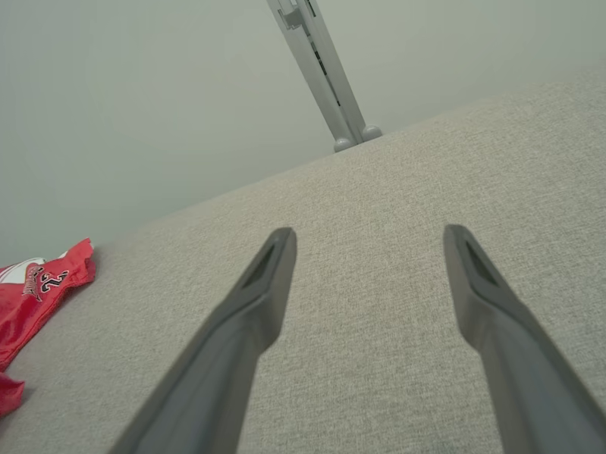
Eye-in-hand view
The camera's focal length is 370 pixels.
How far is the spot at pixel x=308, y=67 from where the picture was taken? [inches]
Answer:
27.3
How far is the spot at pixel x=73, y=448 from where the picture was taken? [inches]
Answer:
10.7
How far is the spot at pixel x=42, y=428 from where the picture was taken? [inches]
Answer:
11.9
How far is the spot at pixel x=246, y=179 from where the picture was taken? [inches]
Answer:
33.5
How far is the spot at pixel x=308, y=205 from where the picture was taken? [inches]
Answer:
14.2
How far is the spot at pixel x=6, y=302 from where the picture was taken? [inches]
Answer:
18.2
